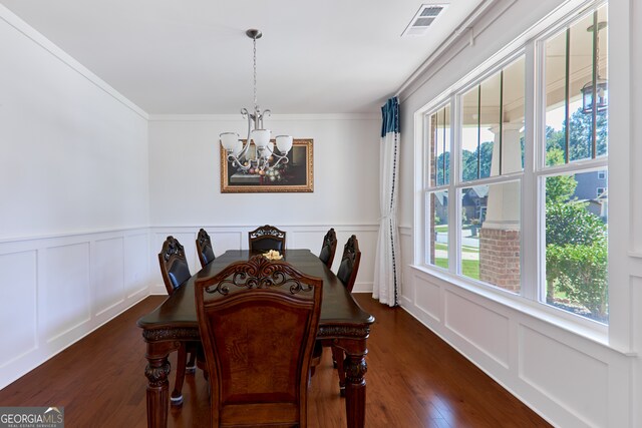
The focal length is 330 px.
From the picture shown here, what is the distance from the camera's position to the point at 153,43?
9.55ft

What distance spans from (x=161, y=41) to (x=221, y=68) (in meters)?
0.68

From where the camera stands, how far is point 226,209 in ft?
16.7

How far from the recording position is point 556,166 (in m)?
2.03

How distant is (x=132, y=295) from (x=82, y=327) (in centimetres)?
114

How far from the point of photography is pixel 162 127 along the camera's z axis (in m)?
5.05

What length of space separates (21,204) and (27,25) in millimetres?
1414

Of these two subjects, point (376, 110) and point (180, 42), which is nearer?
point (180, 42)

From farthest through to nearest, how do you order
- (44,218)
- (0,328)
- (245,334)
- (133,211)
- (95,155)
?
(133,211) → (95,155) → (44,218) → (0,328) → (245,334)

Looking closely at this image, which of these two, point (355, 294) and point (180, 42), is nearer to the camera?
point (180, 42)

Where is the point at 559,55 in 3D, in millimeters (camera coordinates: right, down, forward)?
(1458, -970, 2043)

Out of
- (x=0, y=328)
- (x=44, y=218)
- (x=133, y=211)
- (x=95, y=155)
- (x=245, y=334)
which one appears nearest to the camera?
(x=245, y=334)

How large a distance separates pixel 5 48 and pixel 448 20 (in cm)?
336

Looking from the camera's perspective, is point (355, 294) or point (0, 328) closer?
point (0, 328)

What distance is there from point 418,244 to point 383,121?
5.98 ft

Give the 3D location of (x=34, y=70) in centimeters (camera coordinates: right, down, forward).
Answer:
(-235, -118, 274)

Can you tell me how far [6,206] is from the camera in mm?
2441

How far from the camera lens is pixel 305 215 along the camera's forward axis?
5148 mm

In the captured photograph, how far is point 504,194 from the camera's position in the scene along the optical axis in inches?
100

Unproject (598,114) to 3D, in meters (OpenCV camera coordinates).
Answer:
(1.47, -0.53, 1.77)

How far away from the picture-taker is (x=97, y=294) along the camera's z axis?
11.8ft

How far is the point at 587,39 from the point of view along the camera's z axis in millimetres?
1854

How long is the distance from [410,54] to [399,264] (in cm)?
255
